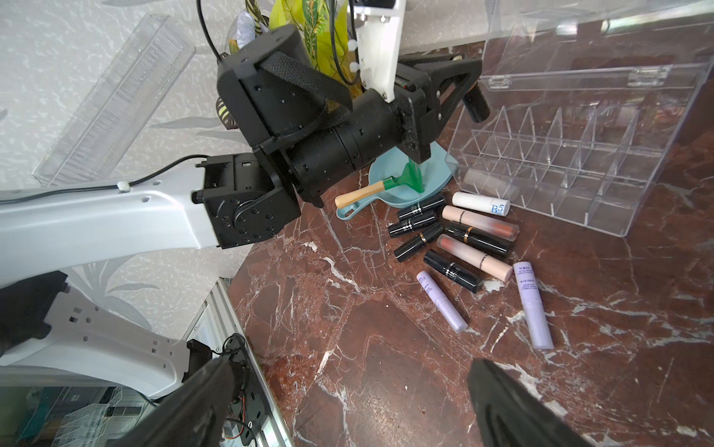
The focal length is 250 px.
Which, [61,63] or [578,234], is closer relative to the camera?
[578,234]

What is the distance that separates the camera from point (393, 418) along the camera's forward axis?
1.013ft

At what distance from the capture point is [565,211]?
28.2 centimetres

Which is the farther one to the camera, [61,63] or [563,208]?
[61,63]

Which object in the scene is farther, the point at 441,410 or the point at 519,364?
the point at 441,410

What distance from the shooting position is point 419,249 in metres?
0.37

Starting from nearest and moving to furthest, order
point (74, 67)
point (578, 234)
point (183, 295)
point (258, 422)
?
point (578, 234) < point (258, 422) < point (74, 67) < point (183, 295)

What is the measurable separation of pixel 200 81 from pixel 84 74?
0.621 ft

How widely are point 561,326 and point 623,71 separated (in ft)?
0.72

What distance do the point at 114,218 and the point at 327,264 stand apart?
1.078 feet

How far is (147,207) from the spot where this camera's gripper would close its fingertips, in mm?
201

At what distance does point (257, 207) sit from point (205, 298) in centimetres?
64.9

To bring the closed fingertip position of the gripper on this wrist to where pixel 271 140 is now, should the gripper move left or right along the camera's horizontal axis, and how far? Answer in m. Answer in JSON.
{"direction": "left", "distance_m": 0.063}

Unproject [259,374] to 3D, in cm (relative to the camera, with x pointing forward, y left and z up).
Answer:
(48.0, 17.0, -26.5)

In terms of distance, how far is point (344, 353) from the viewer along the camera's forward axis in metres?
0.39

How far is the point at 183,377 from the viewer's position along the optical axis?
382 millimetres

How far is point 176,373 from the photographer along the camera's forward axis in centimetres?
36.7

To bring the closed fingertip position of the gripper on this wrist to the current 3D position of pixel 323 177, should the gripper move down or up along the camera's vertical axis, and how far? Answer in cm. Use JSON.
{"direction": "up", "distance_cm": 9.1}

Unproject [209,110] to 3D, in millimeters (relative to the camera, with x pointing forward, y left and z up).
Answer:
(593, 328, 251)

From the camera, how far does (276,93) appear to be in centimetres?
18.2

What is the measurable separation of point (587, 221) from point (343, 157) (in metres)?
0.27

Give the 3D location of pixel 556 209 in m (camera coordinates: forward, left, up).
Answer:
(0.287, -0.239, 0.017)

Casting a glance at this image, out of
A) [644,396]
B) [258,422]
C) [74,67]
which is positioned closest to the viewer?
[644,396]

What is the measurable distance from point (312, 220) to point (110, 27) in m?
0.50

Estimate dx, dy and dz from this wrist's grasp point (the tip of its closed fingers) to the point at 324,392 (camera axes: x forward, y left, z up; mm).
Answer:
(285, 37, -186)

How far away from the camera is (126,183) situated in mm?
206

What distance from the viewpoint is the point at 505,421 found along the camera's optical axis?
75 mm
